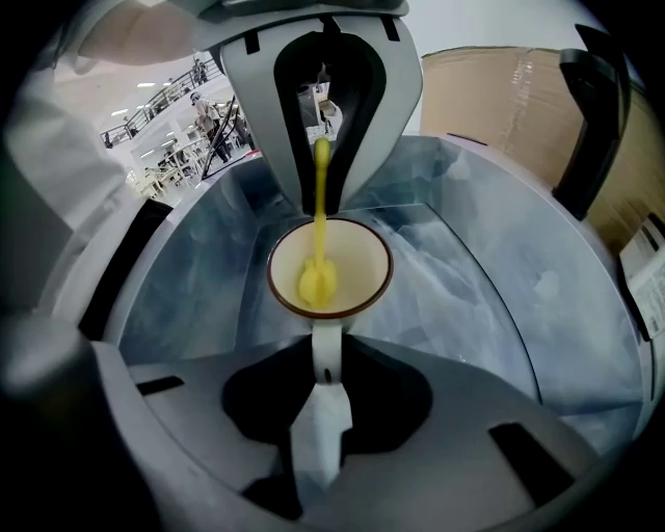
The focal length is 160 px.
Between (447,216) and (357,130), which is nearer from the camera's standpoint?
(357,130)

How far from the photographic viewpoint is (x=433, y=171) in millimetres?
236

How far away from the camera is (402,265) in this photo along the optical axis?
20.4cm

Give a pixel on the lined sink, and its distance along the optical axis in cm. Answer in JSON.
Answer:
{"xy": [467, 259], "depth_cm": 19.7}

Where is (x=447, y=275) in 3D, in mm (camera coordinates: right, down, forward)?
(159, 19, 185)

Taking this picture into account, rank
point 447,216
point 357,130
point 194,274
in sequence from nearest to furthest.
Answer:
point 357,130, point 194,274, point 447,216

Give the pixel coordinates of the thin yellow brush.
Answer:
(318, 272)

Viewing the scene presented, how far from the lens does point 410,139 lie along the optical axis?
19.5 cm

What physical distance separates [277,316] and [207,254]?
4.08 inches

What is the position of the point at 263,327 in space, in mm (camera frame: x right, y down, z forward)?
(-78, 75, 165)

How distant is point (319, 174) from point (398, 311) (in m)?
0.159

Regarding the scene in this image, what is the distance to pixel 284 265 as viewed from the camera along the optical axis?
4.38 inches

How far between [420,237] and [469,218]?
8.2 cm

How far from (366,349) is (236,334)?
156 millimetres

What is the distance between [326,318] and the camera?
8.9 cm

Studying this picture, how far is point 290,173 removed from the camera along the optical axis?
0.228ft

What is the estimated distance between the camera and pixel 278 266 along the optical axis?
0.359 ft

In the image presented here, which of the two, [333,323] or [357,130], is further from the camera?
[333,323]

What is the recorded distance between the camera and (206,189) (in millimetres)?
146

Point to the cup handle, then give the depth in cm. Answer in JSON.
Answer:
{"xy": [325, 343], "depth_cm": 9.1}
